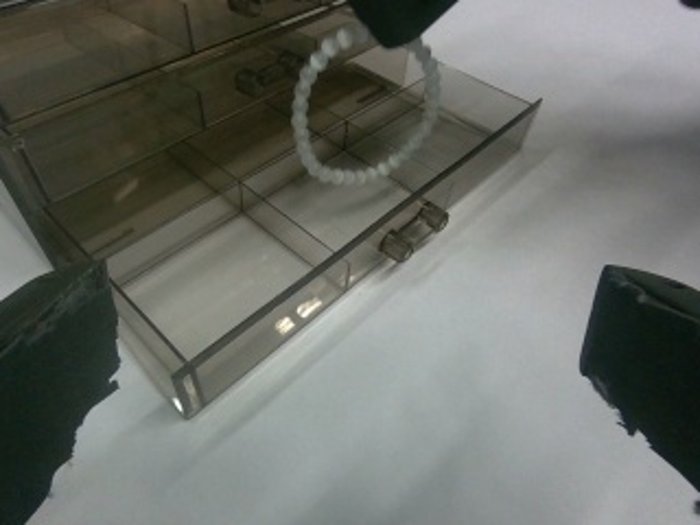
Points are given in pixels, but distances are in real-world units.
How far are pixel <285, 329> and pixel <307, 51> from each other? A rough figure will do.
Around 5 inches
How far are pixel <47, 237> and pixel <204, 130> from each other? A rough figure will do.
Around 3 inches
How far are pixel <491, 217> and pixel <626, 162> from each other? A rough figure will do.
Around 4 inches
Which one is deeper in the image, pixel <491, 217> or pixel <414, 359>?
Pixel <491, 217>
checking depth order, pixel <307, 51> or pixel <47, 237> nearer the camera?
Pixel <47, 237>
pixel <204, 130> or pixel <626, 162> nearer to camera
Pixel <204, 130>
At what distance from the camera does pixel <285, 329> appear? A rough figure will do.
Around 7 inches
